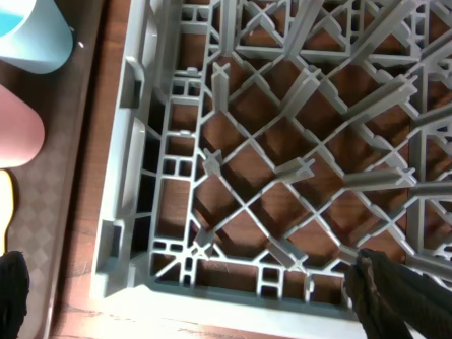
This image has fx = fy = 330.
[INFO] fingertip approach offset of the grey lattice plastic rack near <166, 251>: 13.7 centimeters
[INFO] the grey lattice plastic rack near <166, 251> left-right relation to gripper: left
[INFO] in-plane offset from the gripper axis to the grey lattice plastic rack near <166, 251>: left: 1.5 centimeters and down: 10.6 centimeters
